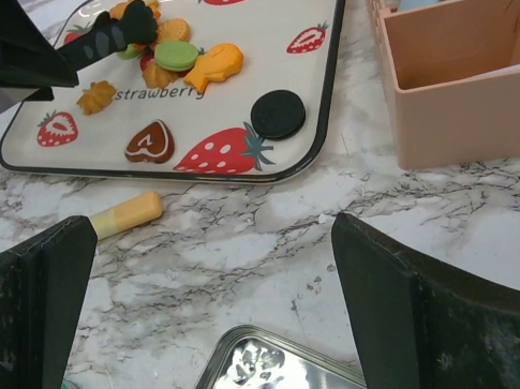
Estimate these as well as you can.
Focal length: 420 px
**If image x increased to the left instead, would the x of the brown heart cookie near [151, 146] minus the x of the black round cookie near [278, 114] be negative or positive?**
Positive.

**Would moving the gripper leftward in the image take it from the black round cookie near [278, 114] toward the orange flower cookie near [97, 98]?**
Yes.

